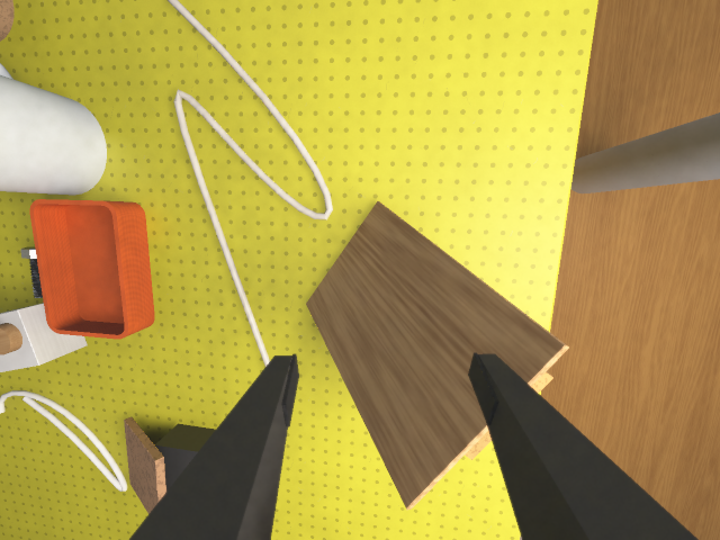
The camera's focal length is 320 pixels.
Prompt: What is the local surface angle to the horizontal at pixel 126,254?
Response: About 88°

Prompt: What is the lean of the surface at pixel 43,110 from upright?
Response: About 0°

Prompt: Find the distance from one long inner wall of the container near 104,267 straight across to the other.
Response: About 71 millimetres

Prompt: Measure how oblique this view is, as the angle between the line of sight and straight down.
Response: About 13°

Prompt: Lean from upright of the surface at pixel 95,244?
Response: About 90°

